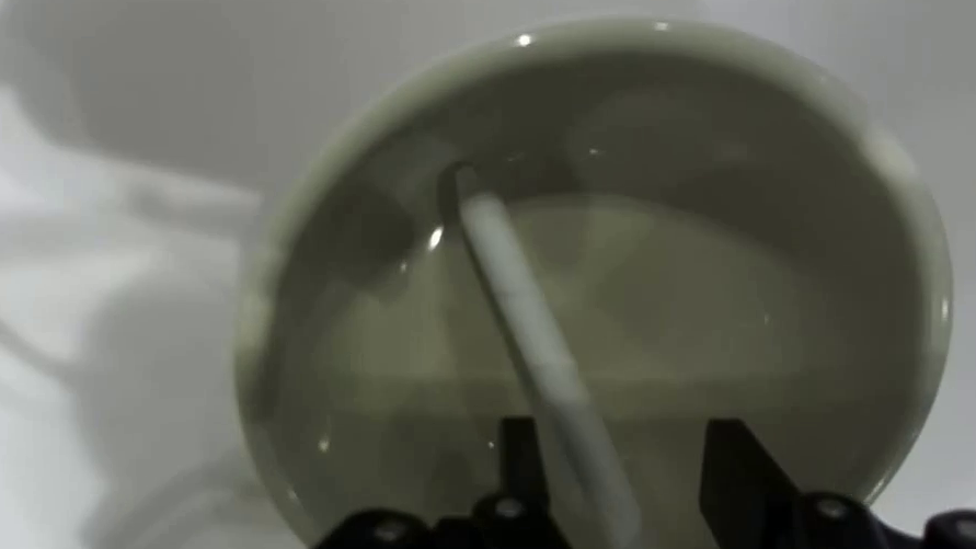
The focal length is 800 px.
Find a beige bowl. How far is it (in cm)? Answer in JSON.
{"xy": [722, 206], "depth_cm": 18.4}
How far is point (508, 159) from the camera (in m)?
0.185
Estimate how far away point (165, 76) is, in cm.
18.3
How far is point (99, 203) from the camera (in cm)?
19.7
